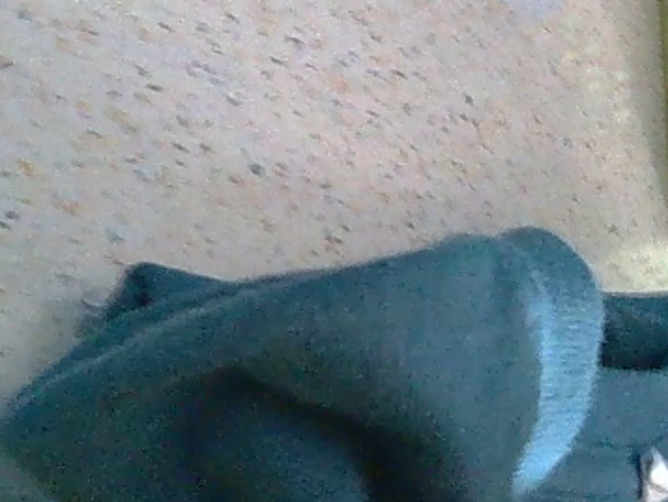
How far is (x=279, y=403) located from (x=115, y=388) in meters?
0.017

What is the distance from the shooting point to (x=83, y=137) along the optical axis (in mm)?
152

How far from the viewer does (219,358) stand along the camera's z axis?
7.2 cm

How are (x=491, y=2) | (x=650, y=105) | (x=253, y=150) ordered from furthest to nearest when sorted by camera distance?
(x=650, y=105) > (x=491, y=2) > (x=253, y=150)

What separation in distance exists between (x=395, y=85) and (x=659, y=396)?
0.418 feet

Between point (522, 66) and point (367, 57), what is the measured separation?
3.94 inches

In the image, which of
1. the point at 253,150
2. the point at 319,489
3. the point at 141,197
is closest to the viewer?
the point at 319,489

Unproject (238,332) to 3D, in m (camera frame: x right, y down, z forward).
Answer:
(-0.010, 0.008, 0.072)

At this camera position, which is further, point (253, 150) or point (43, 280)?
point (253, 150)

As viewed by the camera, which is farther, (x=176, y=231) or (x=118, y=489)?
(x=176, y=231)

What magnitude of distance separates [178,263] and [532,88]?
0.639ft

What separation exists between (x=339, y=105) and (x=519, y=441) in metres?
0.146

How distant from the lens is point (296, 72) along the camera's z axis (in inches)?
8.02

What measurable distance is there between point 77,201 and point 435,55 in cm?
15.0

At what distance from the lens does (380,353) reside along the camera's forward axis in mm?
72

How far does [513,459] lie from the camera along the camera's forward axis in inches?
3.26

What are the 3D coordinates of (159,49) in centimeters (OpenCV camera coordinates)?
(-4.1, -4.7, 17.2)

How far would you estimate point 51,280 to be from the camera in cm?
13.9

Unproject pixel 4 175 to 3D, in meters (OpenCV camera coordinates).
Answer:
(-0.063, -0.014, 0.138)

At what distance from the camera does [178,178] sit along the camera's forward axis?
16.6 centimetres

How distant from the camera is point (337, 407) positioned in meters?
0.073

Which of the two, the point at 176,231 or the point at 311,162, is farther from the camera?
the point at 311,162

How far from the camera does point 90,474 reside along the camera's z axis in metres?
0.073
